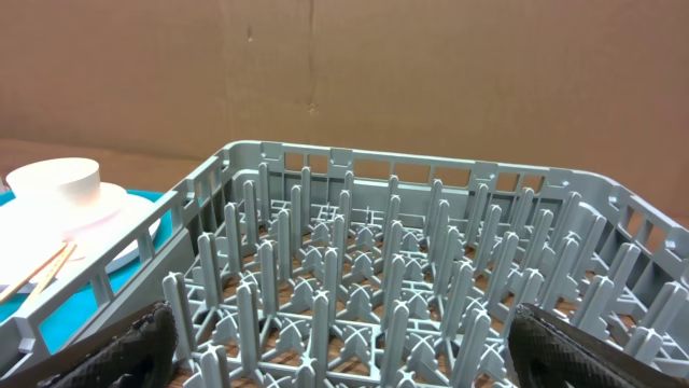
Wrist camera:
- how far to the cup at x=59, y=178 from the fingertips
Answer in m.
- 0.394 meters.
- Determine if the end effector, advanced 0.09 meters along its pointing direction, would still be short of the chopsticks at x=37, y=269.
- Yes.
- For the chopsticks at x=37, y=269, what's the left/right correction for the gripper (m)?
- Left 0.284 meters.
